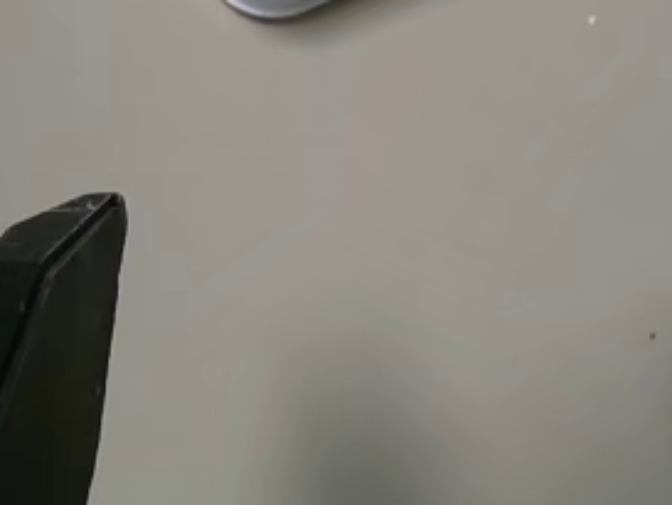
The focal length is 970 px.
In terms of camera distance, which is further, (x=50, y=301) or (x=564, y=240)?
(x=564, y=240)

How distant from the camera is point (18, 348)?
0.089 m

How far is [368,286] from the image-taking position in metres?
0.201

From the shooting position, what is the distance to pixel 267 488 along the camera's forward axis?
194mm

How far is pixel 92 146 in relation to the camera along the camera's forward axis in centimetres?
21.0

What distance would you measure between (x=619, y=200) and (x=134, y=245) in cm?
10.2

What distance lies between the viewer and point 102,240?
113 mm

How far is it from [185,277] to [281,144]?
35 millimetres

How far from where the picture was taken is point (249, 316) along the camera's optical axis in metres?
0.201

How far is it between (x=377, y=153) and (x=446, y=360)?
0.046 meters

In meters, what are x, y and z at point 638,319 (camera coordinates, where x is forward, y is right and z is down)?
(0.197, 0.060, 0.013)

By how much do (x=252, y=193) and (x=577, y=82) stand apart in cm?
7.4

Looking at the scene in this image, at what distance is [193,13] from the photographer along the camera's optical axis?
215 millimetres

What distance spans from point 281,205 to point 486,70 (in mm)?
53

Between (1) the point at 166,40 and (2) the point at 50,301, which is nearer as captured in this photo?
(2) the point at 50,301

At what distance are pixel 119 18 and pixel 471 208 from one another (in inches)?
3.53

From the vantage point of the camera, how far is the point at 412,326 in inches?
7.82

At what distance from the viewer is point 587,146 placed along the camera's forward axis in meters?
0.204

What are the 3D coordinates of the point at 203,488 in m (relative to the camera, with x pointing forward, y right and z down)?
(0.194, -0.026, 0.046)

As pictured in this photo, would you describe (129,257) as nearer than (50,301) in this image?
No

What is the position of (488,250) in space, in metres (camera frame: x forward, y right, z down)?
(0.201, 0.031, -0.001)
